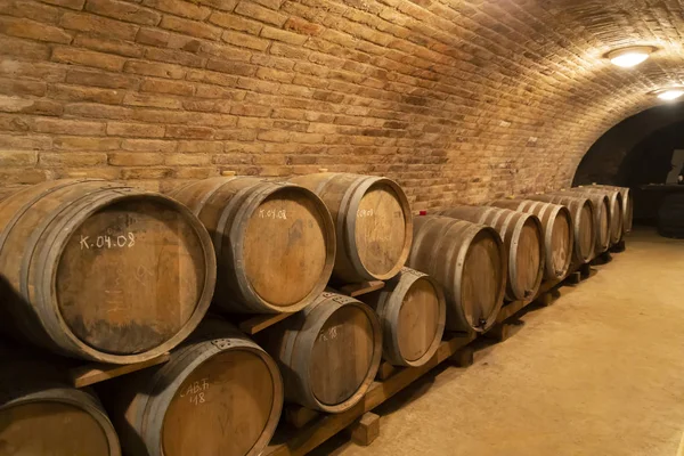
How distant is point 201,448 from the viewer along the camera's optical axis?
6.69 ft

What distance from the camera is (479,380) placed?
369 cm

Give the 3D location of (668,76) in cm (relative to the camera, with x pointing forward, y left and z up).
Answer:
(724, -507, 234)

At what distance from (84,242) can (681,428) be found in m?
3.59

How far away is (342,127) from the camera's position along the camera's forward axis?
13.1 ft

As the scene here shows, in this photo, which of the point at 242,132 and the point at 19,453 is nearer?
the point at 19,453

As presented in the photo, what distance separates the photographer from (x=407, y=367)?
3.35 meters

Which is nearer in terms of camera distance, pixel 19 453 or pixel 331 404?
pixel 19 453

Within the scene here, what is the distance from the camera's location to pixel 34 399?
4.96 feet

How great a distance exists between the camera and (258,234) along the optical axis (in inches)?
90.7

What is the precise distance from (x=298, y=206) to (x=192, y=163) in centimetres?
97

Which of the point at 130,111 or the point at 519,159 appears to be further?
the point at 519,159

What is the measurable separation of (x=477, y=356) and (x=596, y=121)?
7054mm

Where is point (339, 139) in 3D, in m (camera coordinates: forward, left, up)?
(4.03, 0.02, 0.76)

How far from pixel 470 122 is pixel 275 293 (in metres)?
3.99

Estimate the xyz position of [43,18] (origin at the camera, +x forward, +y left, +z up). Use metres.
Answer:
(2.05, 1.31, 0.92)

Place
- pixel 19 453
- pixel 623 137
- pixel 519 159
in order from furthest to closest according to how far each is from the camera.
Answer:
pixel 623 137 → pixel 519 159 → pixel 19 453

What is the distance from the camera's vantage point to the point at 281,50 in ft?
9.93

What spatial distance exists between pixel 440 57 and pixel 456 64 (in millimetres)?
322

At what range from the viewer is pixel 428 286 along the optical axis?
3357 millimetres

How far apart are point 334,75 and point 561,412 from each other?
290 centimetres

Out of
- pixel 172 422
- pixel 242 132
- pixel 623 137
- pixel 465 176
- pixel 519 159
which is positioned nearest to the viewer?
pixel 172 422

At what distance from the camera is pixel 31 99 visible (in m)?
2.22
